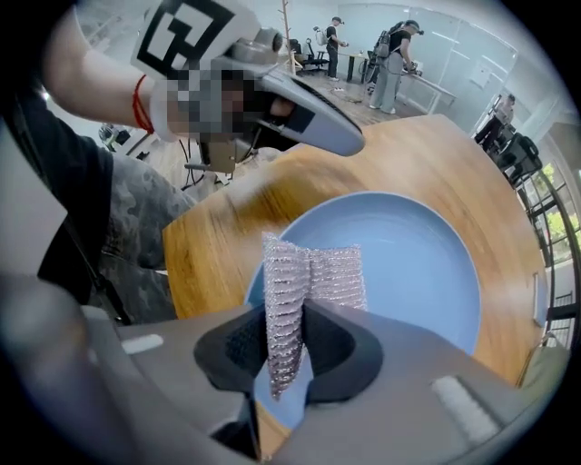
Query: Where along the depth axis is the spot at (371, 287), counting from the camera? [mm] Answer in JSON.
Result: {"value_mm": 121}
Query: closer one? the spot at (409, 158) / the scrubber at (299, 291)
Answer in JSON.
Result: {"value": "scrubber at (299, 291)"}
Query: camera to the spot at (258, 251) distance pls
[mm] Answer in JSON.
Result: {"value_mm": 153}
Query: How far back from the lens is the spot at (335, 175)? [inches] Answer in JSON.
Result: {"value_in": 7.0}
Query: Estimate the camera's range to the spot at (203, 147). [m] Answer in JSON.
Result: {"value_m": 0.108}
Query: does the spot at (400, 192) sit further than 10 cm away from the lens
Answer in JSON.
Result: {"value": true}
